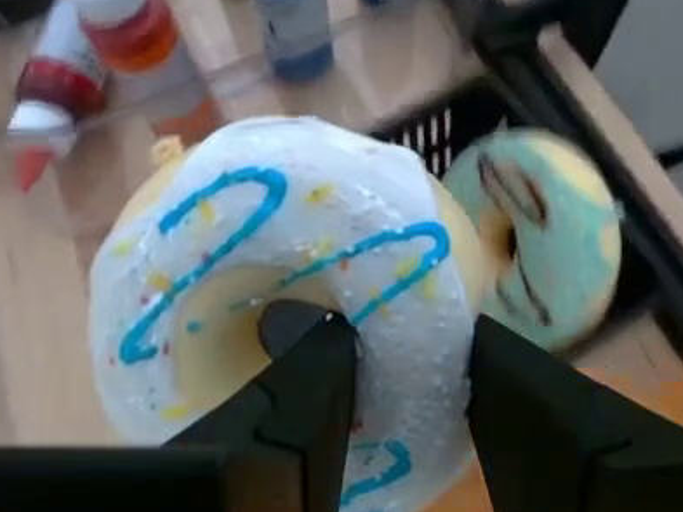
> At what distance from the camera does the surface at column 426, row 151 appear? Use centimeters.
23
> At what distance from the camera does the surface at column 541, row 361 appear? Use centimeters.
8
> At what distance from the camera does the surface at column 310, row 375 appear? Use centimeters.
8
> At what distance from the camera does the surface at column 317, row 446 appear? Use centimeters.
7
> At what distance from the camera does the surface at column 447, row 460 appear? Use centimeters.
10
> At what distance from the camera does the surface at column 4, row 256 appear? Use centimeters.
28
